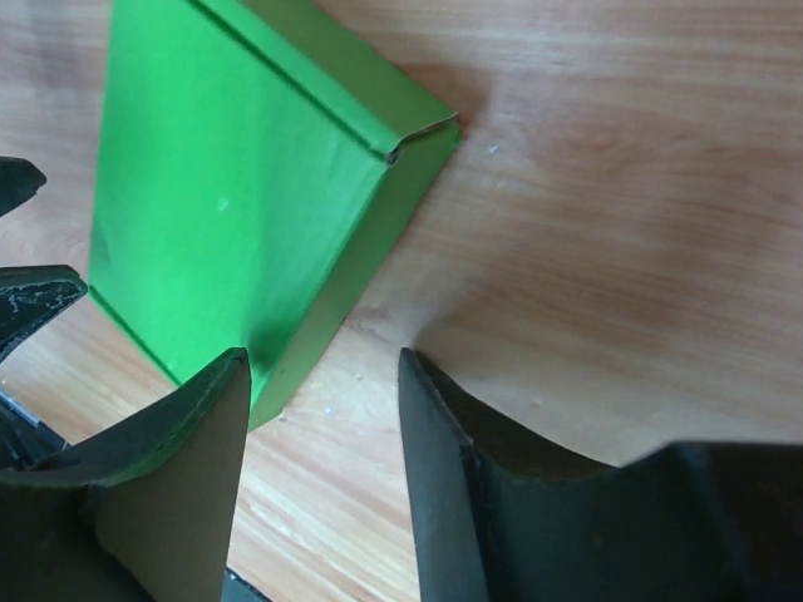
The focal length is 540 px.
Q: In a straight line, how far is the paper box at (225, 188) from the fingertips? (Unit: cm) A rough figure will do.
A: The paper box at (225, 188) sits 5 cm from the gripper's fingertips.
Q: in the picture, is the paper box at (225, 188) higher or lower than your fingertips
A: The paper box at (225, 188) is higher in the picture.
